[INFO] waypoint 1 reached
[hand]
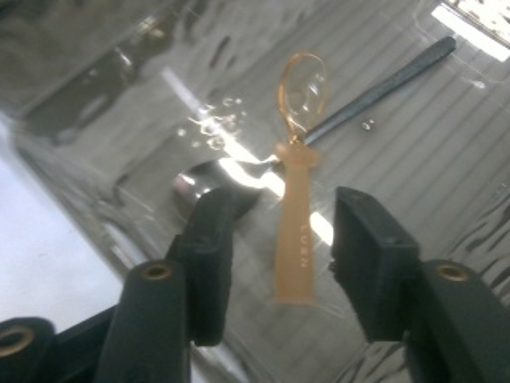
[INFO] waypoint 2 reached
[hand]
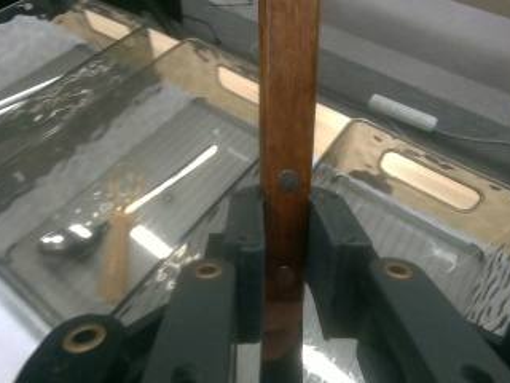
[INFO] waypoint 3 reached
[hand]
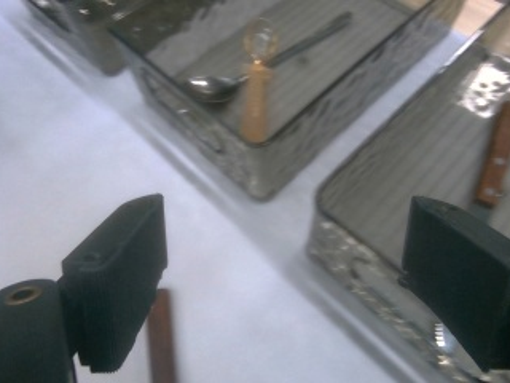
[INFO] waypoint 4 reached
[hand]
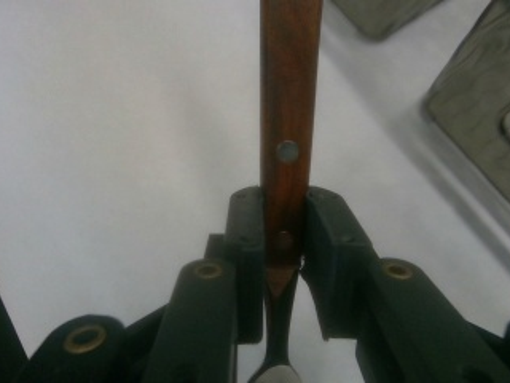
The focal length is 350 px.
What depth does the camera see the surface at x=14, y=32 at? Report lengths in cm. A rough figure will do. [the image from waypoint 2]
Approximately 40cm
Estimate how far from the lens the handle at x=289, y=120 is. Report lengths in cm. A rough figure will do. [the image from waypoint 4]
Approximately 8cm
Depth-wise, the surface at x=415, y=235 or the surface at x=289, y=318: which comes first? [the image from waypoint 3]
The surface at x=415, y=235
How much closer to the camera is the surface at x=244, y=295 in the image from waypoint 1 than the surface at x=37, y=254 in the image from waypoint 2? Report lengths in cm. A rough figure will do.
12cm
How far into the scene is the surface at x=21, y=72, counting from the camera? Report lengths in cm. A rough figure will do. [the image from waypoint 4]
Approximately 21cm
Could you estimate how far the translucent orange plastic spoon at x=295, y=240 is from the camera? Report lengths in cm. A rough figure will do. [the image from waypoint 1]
Approximately 17cm
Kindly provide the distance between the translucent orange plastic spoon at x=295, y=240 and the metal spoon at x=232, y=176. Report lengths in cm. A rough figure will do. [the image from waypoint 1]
Approximately 5cm
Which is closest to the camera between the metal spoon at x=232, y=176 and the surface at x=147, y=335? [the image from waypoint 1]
The surface at x=147, y=335
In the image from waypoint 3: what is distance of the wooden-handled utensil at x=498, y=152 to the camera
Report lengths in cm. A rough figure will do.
Approximately 25cm
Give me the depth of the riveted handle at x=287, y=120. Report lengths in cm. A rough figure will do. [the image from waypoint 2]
Approximately 8cm
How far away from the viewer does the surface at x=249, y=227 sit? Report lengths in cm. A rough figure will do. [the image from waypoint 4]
Approximately 8cm
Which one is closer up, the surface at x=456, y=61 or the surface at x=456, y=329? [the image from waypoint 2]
The surface at x=456, y=329
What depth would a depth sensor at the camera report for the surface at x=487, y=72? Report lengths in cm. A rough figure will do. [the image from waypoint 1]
Approximately 20cm
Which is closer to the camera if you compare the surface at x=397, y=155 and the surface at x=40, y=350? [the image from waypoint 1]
The surface at x=40, y=350
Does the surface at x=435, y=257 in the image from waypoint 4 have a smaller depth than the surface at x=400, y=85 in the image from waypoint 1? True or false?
True
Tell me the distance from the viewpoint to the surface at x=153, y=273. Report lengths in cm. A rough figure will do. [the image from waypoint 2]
Approximately 21cm
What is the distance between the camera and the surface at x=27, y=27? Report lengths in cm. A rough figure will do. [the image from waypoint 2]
Approximately 41cm
